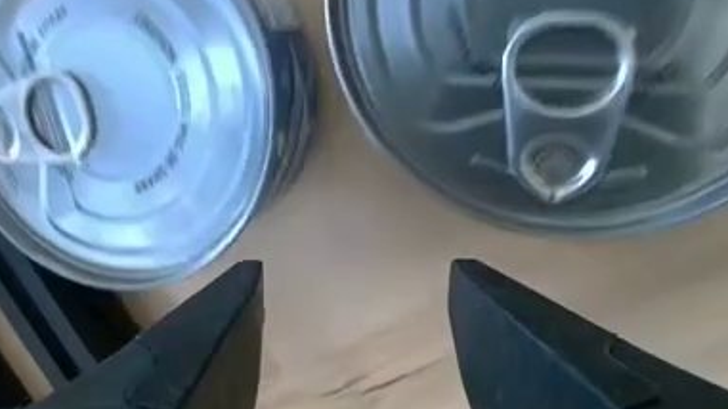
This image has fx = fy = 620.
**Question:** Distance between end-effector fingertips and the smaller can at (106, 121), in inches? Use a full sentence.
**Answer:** Measured from the fingertips, the smaller can at (106, 121) is 2.7 in away.

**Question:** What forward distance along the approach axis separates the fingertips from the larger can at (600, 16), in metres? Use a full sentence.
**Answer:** Ignoring sideways offset, the larger can at (600, 16) is ahead of the fingertips along the gripper's pointing direction by 0.005 m.

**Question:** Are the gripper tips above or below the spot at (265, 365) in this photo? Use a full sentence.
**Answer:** In the photo, the gripper tips are above the spot at (265, 365).

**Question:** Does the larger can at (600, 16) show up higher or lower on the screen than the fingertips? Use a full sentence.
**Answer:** The larger can at (600, 16) is higher in the shot.

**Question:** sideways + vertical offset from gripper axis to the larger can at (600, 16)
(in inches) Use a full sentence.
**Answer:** The in-plane displacement from the gripper axis to the larger can at (600, 16) amounts to 1.4 in right and 1.8 in up.

